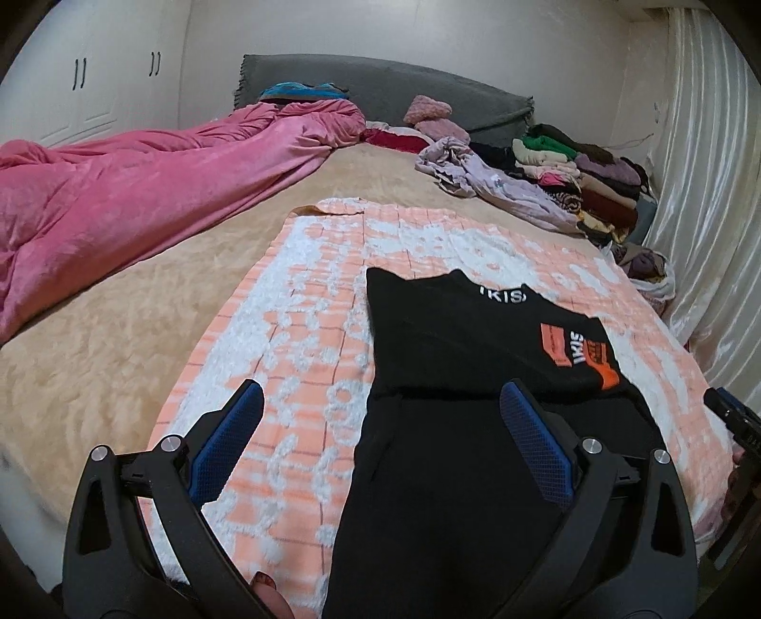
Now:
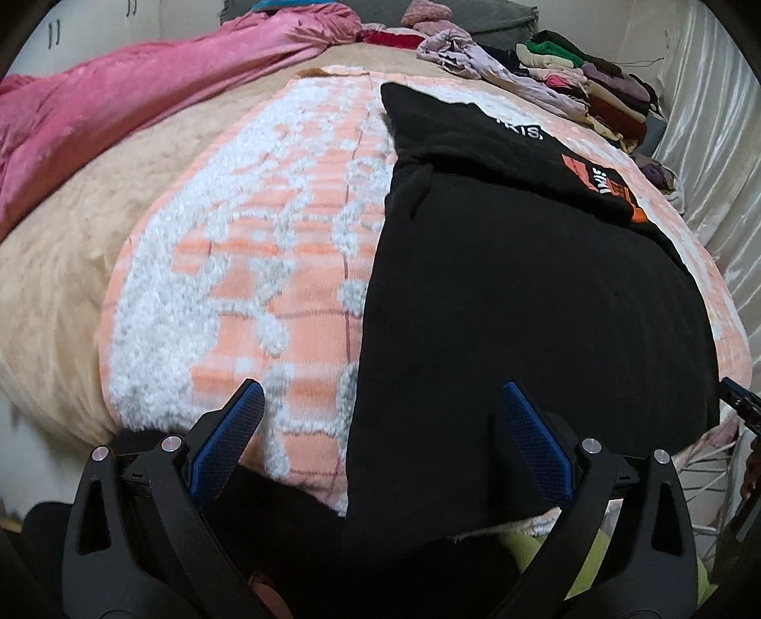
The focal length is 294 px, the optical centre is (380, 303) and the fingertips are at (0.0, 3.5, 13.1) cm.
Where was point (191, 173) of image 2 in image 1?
[192, 371]
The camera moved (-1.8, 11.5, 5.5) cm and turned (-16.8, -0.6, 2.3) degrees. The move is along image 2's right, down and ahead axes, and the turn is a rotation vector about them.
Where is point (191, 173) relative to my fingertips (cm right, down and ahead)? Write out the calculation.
Same point in image 1: (192, 371)
Lens distortion: too large to triangulate
Estimated depth ≈ 19.7 cm
Right of the camera ≈ -16.3 cm
Down from the camera ≈ -11.2 cm
From the fingertips = (right, down, depth) − fingertips = (-16.3, -11.2, 19.7) − (0.0, 3.5, 13.1) = (-16.3, -14.7, 6.6) cm
If I closed now, would that point be between the fingertips? no
